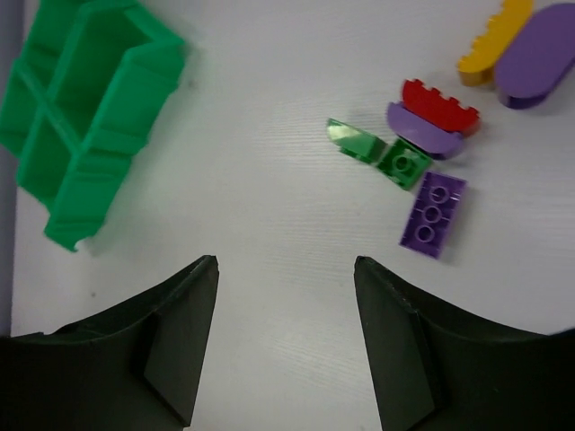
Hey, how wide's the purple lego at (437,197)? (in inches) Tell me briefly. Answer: Edge to edge, the purple lego at (437,197) spans 1.2 in.
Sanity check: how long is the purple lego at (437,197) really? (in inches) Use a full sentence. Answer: Along its longest axis, the purple lego at (437,197) measures 2.5 in.
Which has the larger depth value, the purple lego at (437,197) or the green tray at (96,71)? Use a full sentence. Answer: When the purple lego at (437,197) and the green tray at (96,71) are compared by camera distance, the farther is the green tray.
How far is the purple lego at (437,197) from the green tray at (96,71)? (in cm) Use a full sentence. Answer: The purple lego at (437,197) and the green tray at (96,71) sit about 46.7 cm from each other.
